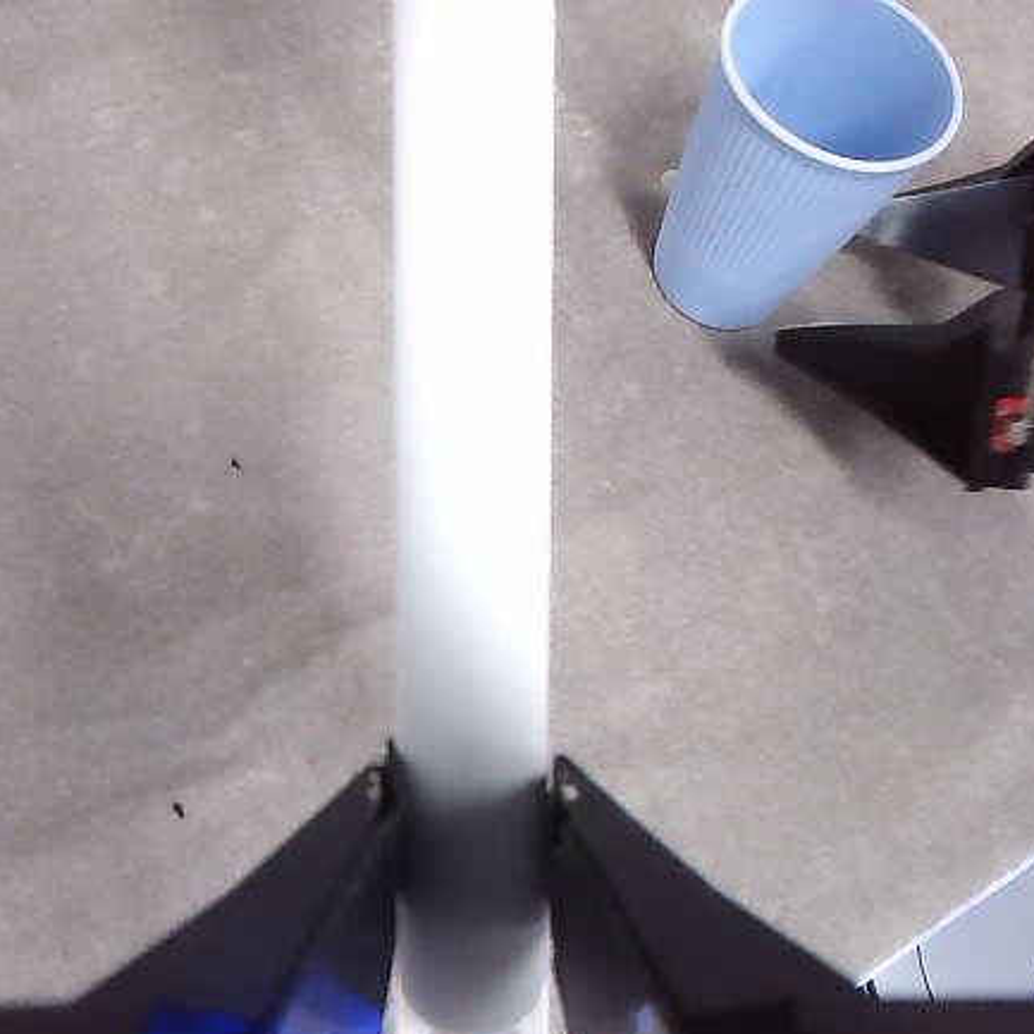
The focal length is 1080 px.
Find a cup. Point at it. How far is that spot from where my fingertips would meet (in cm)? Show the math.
Where the fingertips would meet: pixel (471, 793), depth ≈ 13.3 cm
Cup: pixel (798, 168), depth ≈ 34.7 cm
Forward = object depth - fingertip depth = 34.7 - 13.3 = 21.4 cm
Right of the fingertips ≈ 10.4 cm
Down from the fingertips ≈ -15.7 cm
Total distance = √(forward² + right² + down²) = √(21.4² + 10.4² + (-15.7)²) = 28.5 cm
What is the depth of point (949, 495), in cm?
42.9
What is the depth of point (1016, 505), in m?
0.433
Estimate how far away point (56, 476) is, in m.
0.368
